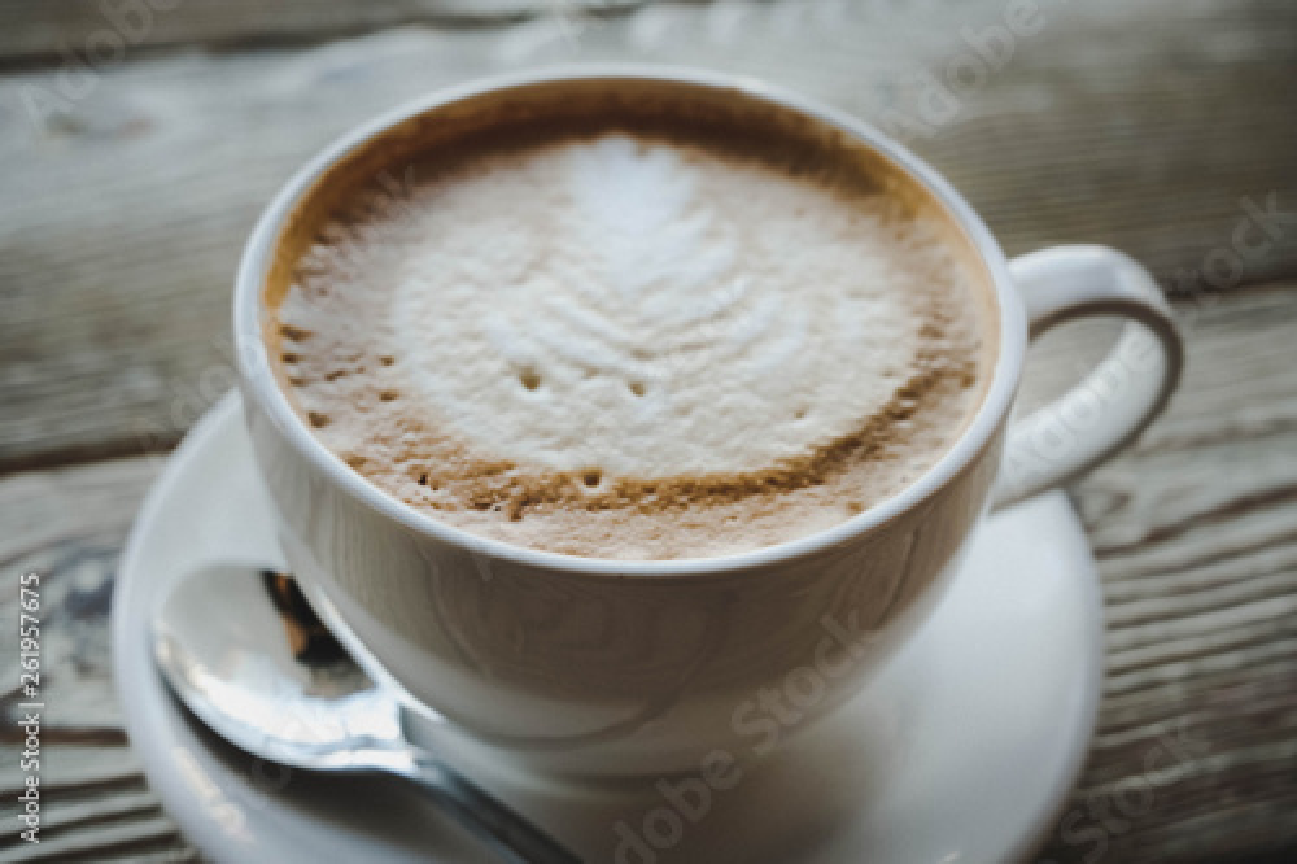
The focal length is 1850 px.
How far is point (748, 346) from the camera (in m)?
0.240
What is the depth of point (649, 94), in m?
0.283
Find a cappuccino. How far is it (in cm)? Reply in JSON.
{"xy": [631, 333], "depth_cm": 24.1}
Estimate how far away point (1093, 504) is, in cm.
29.5
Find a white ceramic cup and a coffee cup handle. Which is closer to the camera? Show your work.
White ceramic cup: pixel (709, 613), depth ≈ 20.8 cm
Coffee cup handle: pixel (1106, 382), depth ≈ 26.3 cm
Comparison: 20.8 < 26.3
Answer: white ceramic cup
